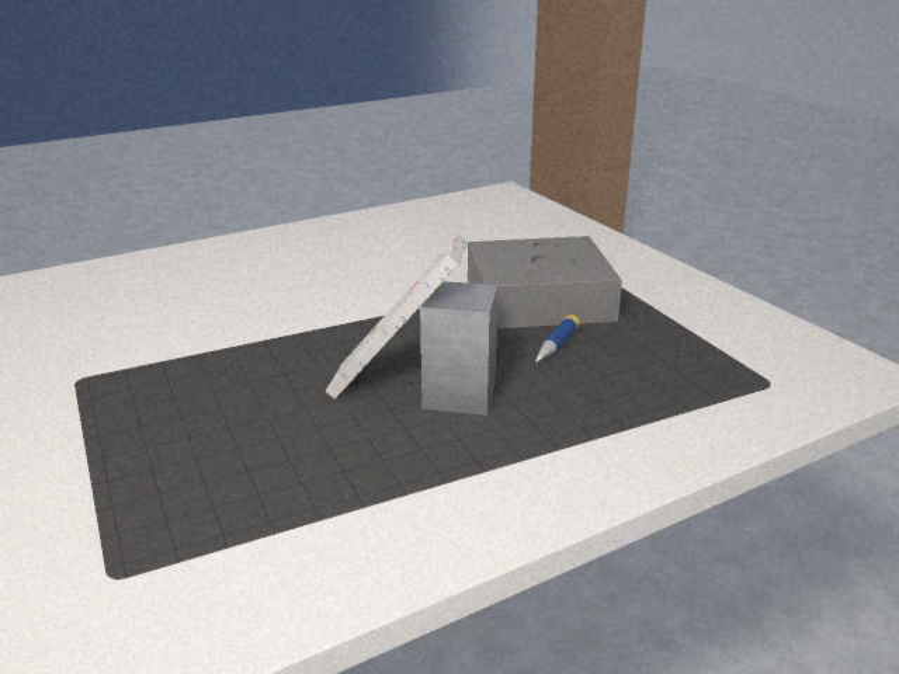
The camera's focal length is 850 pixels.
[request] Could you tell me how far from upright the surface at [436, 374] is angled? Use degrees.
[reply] roughly 0 deg
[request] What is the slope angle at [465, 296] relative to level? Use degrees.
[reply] roughly 0 deg
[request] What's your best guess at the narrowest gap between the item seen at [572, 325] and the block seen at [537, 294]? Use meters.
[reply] roughly 0.007 m
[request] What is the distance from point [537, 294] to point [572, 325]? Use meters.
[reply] roughly 0.050 m
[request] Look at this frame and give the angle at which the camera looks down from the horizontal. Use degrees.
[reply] roughly 28 deg
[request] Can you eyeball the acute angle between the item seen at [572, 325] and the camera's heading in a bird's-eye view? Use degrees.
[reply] roughly 28 deg
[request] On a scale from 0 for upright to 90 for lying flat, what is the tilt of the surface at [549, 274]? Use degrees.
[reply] roughly 84 deg
